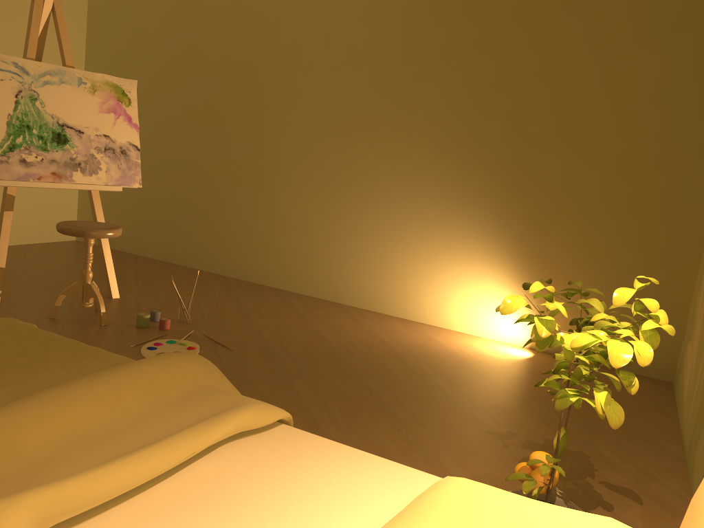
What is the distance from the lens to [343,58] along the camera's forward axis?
4511mm

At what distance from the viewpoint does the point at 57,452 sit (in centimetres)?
129

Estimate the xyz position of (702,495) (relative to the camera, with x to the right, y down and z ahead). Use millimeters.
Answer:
(679, 448, 1180)

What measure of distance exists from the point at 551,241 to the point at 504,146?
2.31ft

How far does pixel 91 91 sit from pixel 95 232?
1.09m

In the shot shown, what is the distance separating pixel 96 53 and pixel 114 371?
4.82m

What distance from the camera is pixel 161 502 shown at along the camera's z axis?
1.23 metres

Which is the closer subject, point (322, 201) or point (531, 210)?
point (531, 210)

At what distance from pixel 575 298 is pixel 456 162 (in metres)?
1.21

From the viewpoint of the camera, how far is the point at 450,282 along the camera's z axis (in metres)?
4.34

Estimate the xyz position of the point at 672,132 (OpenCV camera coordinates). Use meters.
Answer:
(1.92, -0.79, 3.66)

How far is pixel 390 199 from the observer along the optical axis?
4.47m

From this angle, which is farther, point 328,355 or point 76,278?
point 76,278

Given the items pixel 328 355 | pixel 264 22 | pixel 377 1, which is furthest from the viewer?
pixel 264 22

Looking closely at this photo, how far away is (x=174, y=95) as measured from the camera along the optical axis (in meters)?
5.21

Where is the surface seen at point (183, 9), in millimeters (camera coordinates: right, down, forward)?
(-1398, -2119, 5072)

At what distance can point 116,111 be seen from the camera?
13.1ft

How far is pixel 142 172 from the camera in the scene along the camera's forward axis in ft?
17.9

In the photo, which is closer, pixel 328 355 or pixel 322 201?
pixel 328 355

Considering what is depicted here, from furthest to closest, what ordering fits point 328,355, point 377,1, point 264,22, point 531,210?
point 264,22 → point 377,1 → point 531,210 → point 328,355

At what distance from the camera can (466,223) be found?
424 centimetres

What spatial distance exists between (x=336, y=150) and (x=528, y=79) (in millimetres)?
1460

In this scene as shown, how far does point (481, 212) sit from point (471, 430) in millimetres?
1875
